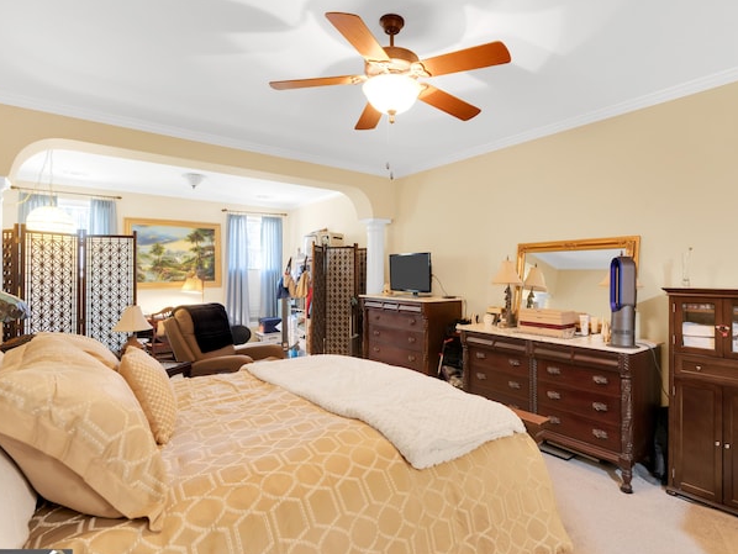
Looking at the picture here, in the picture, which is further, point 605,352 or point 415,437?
point 605,352

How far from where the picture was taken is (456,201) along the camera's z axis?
4.29 meters

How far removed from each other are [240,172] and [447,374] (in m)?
2.89

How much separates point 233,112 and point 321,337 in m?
2.98

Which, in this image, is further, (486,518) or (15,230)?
(15,230)

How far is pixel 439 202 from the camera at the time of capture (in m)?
4.46

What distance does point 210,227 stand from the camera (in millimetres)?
6806

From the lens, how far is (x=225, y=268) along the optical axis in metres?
6.93

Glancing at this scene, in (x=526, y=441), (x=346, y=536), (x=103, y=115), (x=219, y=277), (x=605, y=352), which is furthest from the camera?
(x=219, y=277)

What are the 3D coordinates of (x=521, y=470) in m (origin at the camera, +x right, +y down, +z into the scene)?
(0.61, 0.77, 1.56)

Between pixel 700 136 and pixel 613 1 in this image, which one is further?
pixel 700 136

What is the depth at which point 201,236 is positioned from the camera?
674cm

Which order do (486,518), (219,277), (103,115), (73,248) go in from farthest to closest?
(219,277) > (73,248) > (103,115) > (486,518)

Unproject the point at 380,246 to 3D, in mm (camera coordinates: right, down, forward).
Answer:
(154, -392, 5082)

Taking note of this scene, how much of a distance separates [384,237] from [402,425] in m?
3.84

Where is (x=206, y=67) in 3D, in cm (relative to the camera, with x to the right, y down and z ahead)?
(-102, -132, 256)

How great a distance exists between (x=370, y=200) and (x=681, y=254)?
312 centimetres

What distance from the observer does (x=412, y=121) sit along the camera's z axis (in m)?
3.39

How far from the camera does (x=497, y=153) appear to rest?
387 cm

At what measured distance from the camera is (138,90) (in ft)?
9.39

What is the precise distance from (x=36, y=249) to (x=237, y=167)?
82.9 inches

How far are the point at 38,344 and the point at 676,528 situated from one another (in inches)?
122

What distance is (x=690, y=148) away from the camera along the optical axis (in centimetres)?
268
